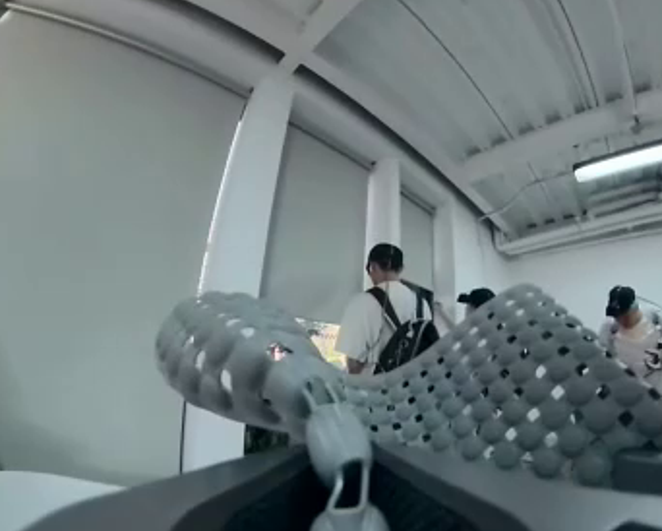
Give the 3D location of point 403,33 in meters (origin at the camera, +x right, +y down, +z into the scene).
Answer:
(0.403, -1.370, 1.474)

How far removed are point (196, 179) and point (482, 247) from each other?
2.724 metres

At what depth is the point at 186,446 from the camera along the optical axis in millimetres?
962

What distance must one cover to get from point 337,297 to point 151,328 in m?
1.005

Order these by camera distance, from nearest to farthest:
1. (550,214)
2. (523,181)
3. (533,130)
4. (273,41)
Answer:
(273,41), (533,130), (523,181), (550,214)

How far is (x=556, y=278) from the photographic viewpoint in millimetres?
2852

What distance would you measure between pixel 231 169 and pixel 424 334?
3.727ft

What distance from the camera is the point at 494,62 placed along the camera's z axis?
1542mm

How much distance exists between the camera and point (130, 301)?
1.024 m

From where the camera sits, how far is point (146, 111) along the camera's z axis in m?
1.194

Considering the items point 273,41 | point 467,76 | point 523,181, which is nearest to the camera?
point 273,41

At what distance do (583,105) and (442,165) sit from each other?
1.203 metres

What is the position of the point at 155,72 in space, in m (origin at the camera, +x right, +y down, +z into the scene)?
(-0.880, -0.989, 1.244)

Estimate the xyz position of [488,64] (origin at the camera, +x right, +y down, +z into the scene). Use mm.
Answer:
(980, -1313, 1561)

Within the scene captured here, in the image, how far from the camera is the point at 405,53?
1588 mm

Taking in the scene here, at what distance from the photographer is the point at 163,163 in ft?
3.980

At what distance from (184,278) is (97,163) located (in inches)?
24.21

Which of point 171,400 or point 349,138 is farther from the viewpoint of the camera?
point 349,138

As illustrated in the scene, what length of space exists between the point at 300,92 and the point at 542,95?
166.6 centimetres

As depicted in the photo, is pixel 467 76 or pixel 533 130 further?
pixel 533 130

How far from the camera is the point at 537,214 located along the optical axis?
2.993 meters

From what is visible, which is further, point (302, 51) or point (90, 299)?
point (302, 51)

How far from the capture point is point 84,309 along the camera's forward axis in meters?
0.904
